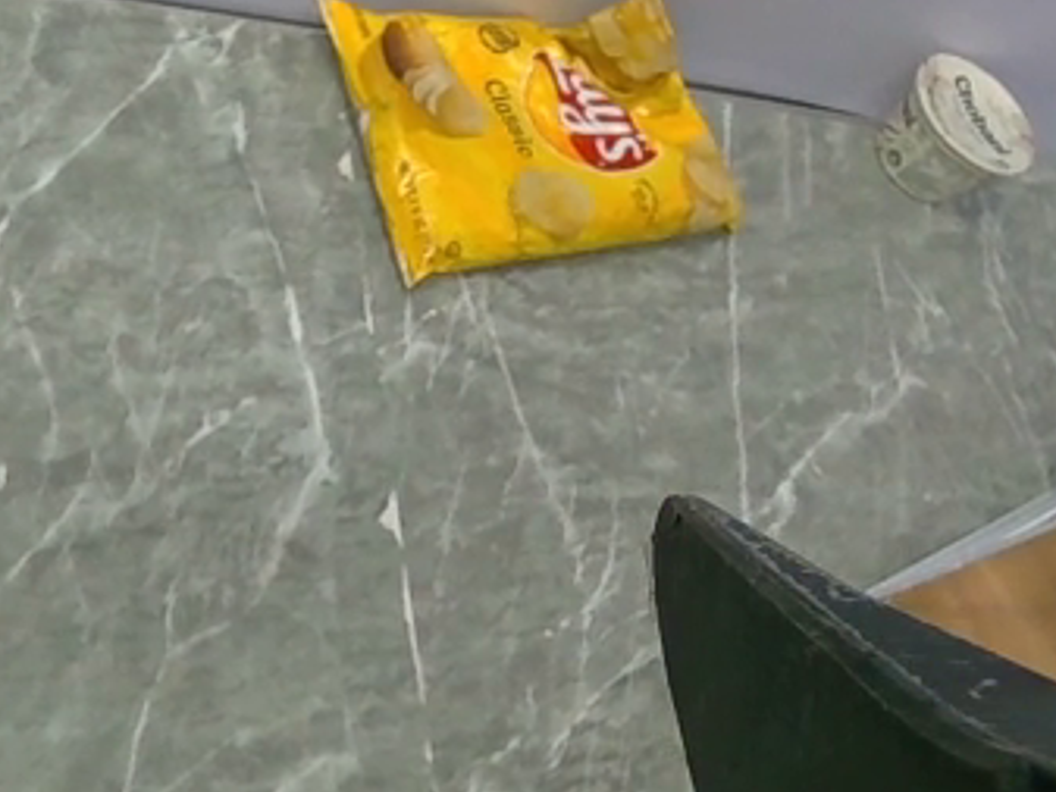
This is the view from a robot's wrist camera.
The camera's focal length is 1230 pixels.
The true width of the round can is 8.6 centimeters.
The estimated depth of the round can from the camera is 78.2 centimeters.
